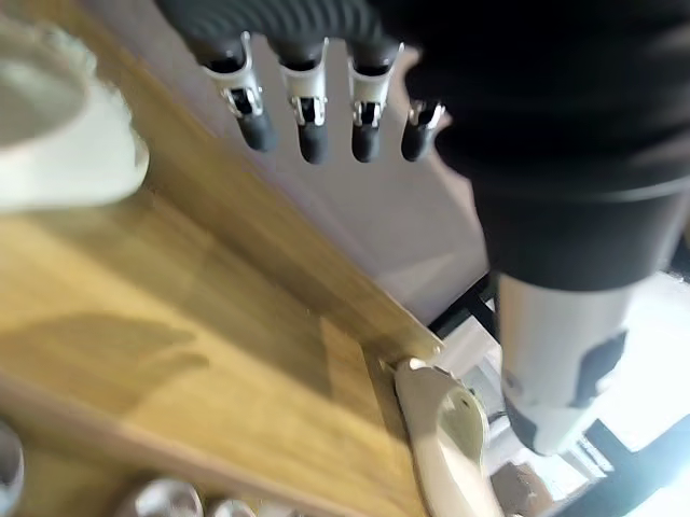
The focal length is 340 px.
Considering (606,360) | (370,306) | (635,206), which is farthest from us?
(370,306)

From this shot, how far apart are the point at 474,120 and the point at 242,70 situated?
3.53 inches

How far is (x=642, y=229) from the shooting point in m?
0.06

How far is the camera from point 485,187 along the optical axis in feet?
0.23

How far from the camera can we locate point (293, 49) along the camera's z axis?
0.11 metres

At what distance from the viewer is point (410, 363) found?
594 mm

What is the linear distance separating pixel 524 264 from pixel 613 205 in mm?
23

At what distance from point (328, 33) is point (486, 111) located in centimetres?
3.7

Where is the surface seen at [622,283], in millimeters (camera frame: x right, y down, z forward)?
(59, 1, 74)

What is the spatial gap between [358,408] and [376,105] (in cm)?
35.4

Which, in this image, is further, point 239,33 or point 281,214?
point 281,214

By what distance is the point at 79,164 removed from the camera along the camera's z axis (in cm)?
23.3

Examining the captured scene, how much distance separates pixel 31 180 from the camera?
0.20m

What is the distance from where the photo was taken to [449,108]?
6.6 centimetres

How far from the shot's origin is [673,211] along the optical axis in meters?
0.06

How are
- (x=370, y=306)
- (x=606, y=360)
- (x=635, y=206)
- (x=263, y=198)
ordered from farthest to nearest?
(x=370, y=306), (x=263, y=198), (x=606, y=360), (x=635, y=206)

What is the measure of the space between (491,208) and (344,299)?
47.0 cm

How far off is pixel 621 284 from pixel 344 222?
51.7 cm

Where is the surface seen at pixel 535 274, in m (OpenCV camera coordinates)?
(0.044, -0.001, 0.080)

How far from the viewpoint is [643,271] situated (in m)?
0.07

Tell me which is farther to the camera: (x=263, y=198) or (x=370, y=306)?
(x=370, y=306)

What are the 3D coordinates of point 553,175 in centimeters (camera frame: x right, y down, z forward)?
(3.6, -1.8, 6.0)
